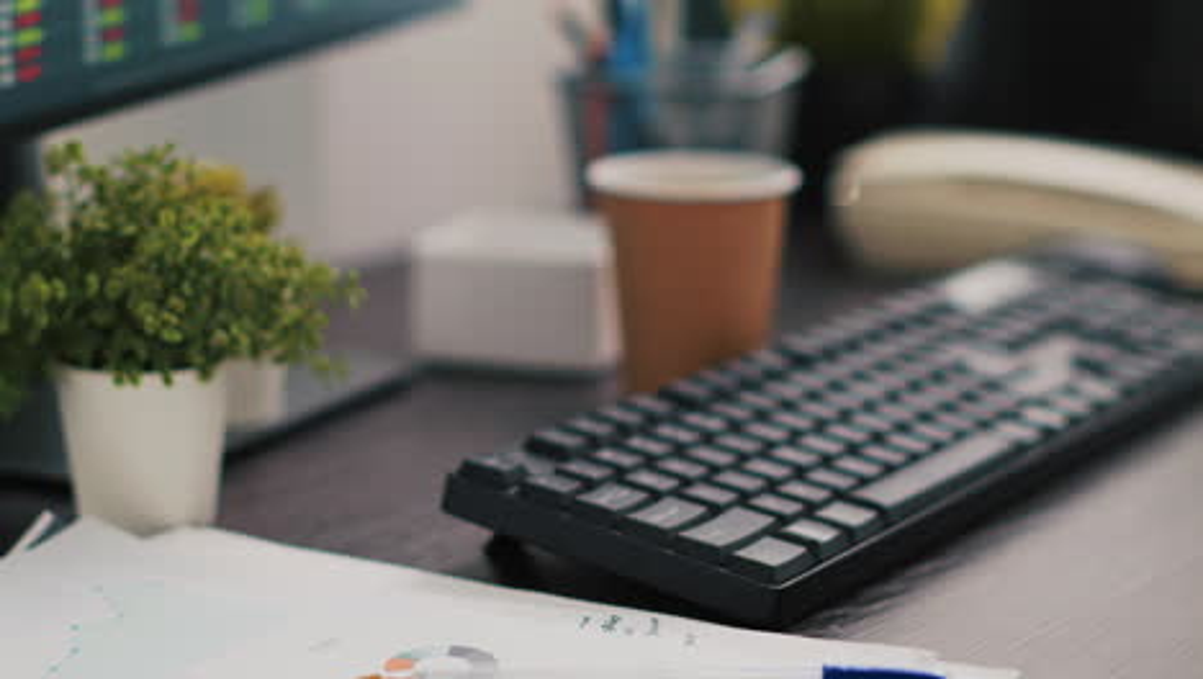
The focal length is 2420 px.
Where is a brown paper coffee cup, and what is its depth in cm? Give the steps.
Position in the image: (692, 255)
Edges: (679, 376), (703, 153)
Apparent size = √((703 − 679)² + (376 − 153)²) = 224 px
Physical size ≈ 9.5 cm
Depth = focal length × physical size / apparent size = 2420 × 9.5 / 224 = 102.6 cm
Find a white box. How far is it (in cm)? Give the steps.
Position in the image: (515, 291)
Edges: (415, 281), (615, 302)
Apparent size = √((615 − 415)² + (302 − 281)²) = 201 px
Physical size ≈ 8.9 cm
Depth = focal length × physical size / apparent size = 2420 × 8.9 / 201 = 107.2 cm
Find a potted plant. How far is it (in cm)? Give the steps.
Position in the image: (263, 371)
Edges: (237, 168), (260, 425)
Apparent size = √((260 − 237)² + (425 − 168)²) = 258 px
Physical size ≈ 10.4 cm
Depth = focal length × physical size / apparent size = 2420 × 10.4 / 258 = 97.6 cm
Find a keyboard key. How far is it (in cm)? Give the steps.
Position in the image: (934, 474)
Edges: (862, 500), (1006, 441)
Apparent size = √((1006 − 862)² + (500 − 441)²) = 156 px
Physical size ≈ 5.7 cm
Depth = focal length × physical size / apparent size = 2420 × 5.7 / 156 = 88.4 cm
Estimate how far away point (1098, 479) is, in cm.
95.0
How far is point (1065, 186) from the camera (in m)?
1.236
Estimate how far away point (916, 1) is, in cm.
137.7
